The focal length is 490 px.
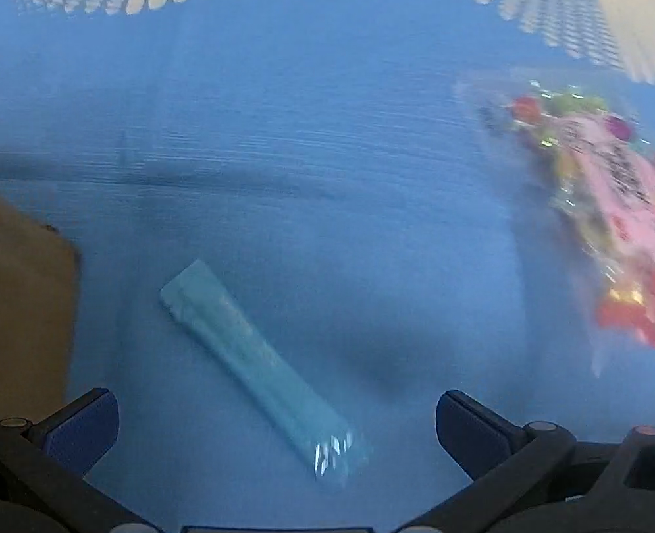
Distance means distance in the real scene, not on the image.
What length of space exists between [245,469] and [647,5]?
0.370m

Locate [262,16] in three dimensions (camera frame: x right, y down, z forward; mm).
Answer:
(-31, -129, 229)

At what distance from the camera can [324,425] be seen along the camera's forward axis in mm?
180

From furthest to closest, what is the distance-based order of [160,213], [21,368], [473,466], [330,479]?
[160,213] → [330,479] → [21,368] → [473,466]

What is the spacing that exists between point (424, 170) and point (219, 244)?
9.3 centimetres

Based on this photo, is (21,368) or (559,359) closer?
(21,368)

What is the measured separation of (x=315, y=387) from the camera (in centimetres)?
18.3

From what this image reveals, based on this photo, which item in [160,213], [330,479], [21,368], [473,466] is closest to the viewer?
[473,466]

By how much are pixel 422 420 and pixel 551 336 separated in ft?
0.219

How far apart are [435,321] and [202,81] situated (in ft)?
0.500

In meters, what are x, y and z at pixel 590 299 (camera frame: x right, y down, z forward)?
(0.119, 0.014, 0.197)

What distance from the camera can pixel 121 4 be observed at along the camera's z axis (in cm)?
23.1

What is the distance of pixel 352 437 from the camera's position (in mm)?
179

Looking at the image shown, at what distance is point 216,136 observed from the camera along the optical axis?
0.210 metres

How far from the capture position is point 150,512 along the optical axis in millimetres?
167

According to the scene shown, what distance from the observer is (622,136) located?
0.657 feet

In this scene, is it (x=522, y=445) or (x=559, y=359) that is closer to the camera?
(x=522, y=445)

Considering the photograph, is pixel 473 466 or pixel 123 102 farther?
pixel 123 102

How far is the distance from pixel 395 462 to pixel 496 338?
64 millimetres

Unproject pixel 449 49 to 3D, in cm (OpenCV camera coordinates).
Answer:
(6.4, -10.9, 22.7)

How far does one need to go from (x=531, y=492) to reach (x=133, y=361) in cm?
15.8

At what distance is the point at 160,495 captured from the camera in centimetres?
16.9

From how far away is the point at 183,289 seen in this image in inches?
7.51
